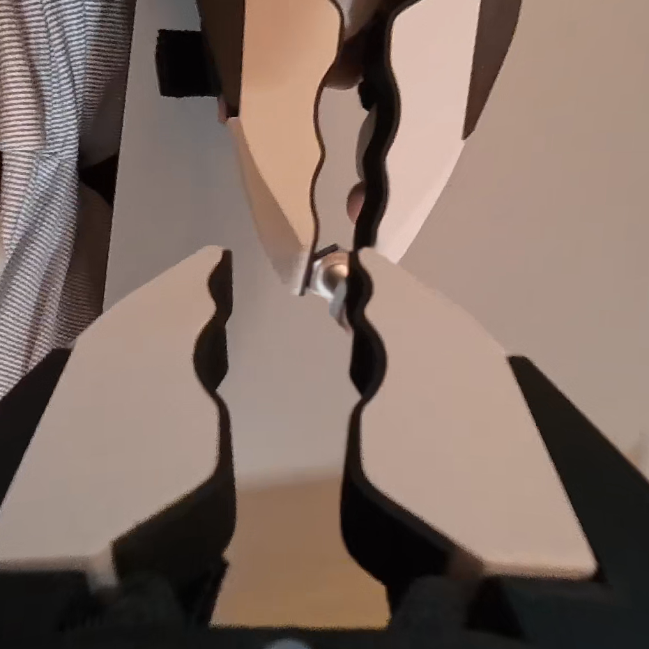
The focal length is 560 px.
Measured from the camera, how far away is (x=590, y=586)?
66 millimetres

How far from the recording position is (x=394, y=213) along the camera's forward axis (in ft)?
0.550

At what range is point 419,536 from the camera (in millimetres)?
70

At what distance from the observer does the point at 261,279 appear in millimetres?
290

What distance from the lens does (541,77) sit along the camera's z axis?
1.027ft

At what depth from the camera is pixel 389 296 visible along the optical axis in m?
0.111

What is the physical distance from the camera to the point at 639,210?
1.156 ft

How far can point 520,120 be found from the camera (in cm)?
31.5

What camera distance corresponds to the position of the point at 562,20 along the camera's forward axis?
310 millimetres
